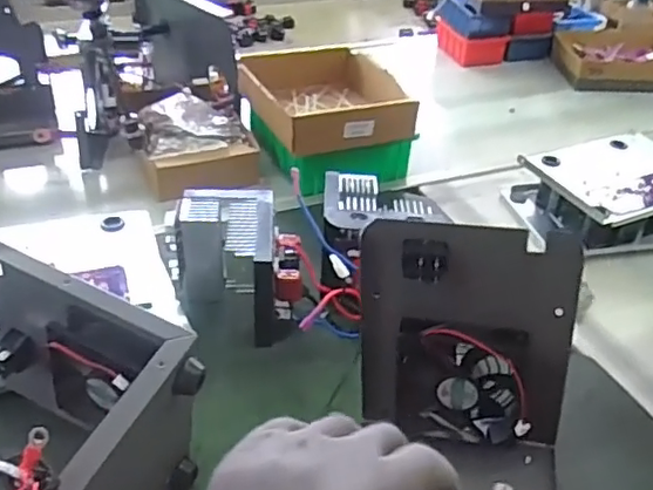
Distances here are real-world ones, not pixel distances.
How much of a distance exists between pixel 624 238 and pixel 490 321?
0.388m

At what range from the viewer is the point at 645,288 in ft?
2.388

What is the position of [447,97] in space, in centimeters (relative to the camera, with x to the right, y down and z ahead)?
(23.3, -28.4, 128.7)

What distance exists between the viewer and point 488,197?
86.8 cm

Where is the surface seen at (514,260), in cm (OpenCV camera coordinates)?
(12.9, 1.1, 45.7)

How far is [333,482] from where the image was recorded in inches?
9.99

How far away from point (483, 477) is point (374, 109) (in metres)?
0.465

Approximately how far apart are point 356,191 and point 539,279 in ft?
0.871

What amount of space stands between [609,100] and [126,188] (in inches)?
33.16

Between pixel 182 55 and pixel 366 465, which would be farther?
pixel 182 55

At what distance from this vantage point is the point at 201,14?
0.961 m

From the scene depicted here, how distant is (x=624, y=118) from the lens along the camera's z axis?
3.899ft

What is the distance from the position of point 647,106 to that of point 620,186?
468mm

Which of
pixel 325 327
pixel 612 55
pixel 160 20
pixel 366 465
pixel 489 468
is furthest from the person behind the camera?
pixel 612 55

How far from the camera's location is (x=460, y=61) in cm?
127.7

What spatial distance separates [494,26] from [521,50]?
109mm

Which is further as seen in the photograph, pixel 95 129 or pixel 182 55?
pixel 182 55

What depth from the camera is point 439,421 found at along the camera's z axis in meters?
0.520

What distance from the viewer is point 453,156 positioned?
1318 mm

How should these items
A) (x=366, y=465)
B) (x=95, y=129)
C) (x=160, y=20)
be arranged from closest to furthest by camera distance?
(x=366, y=465), (x=95, y=129), (x=160, y=20)

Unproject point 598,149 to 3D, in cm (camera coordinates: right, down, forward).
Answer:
(35.2, -12.4, 86.5)

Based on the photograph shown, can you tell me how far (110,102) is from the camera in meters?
0.960
